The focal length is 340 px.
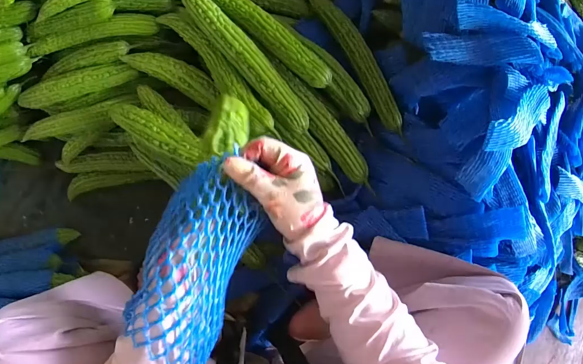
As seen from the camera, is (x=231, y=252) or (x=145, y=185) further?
(x=145, y=185)

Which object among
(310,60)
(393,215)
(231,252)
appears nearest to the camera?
(231,252)

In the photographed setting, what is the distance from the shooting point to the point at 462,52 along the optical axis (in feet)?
1.505

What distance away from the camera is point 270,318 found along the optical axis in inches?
23.98

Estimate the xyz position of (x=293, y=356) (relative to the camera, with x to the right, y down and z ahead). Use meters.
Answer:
(0.013, 0.222, 0.403)

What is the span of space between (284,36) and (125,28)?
267 mm

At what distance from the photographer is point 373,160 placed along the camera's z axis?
601 millimetres

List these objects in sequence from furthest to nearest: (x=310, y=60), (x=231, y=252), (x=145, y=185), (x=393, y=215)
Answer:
(x=145, y=185), (x=393, y=215), (x=310, y=60), (x=231, y=252)

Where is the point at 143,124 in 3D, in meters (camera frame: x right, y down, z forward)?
(-0.215, -0.091, 0.472)

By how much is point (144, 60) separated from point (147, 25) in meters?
0.065

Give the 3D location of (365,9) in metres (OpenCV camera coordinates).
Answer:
(0.164, -0.328, 0.592)

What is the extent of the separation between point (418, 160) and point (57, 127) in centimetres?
63.6

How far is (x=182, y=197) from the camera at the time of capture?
1.045 feet

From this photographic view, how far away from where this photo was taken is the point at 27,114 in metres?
0.605

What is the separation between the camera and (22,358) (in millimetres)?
234

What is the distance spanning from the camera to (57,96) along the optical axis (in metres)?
0.503

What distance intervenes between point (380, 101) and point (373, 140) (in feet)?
0.234

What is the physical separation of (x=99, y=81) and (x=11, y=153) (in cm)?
33.5

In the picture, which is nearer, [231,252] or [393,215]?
[231,252]

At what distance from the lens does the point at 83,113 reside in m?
0.519

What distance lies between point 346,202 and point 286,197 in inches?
12.12

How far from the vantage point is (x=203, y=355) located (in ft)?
0.942

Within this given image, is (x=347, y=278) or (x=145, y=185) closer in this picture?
(x=347, y=278)
